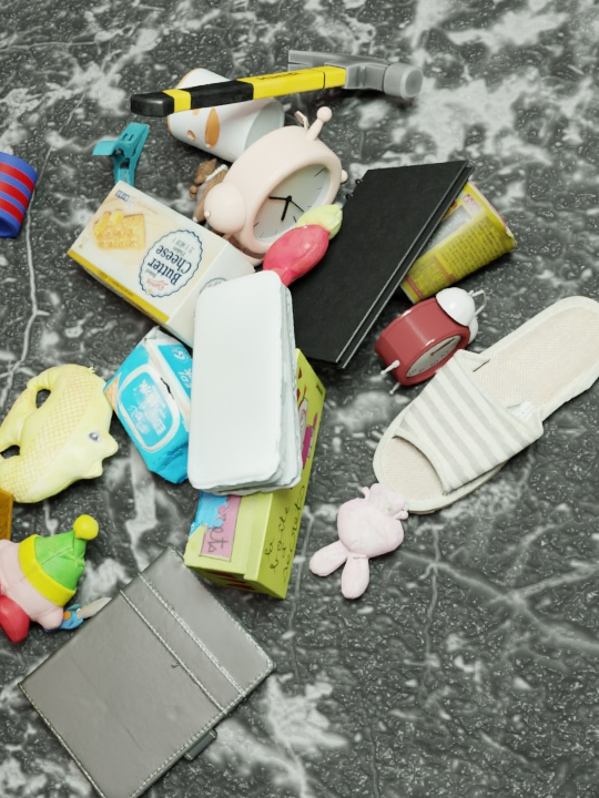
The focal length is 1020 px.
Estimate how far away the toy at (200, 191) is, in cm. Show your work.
Edge pixels: (218, 160), (193, 218)
Physical size ≈ 7.1 cm
Apparent size = √((218 − 193)² + (218 − 160)²) = 63 px
Depth = focal length × physical size ÷ apparent size = 1020 × 7.1 ÷ 63 = 115.0 cm
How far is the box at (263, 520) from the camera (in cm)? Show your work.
Edge pixels: (296, 349), (242, 588)
Physical size ≈ 23.4 cm
Apparent size = √((296 − 242)² + (588 − 349)²) = 245 px
Depth = focal length × physical size ÷ apparent size = 1020 × 23.4 ÷ 245 = 97.4 cm
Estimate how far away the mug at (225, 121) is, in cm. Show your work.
Edge pixels: (179, 82), (282, 126)
Physical size ≈ 12.6 cm
Apparent size = √((282 − 179)² + (126 − 82)²) = 112 px
Depth = focal length × physical size ÷ apparent size = 1020 × 12.6 ÷ 112 = 114.8 cm
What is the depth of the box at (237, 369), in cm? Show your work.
Edge pixels: (244, 275), (244, 495)
Physical size ≈ 19.8 cm
Apparent size = 495 − 275 = 220 px
Depth = focal length × physical size ÷ apparent size = 1020 × 19.8 ÷ 220 = 91.8 cm
